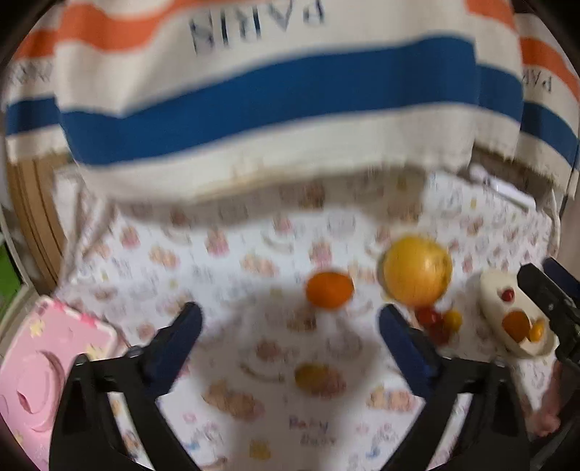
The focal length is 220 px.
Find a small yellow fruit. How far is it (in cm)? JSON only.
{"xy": [308, 377], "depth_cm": 14.5}
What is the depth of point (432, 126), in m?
0.120
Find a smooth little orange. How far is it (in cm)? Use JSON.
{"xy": [330, 290], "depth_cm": 21.0}
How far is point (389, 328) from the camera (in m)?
0.094
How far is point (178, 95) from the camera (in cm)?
14.4
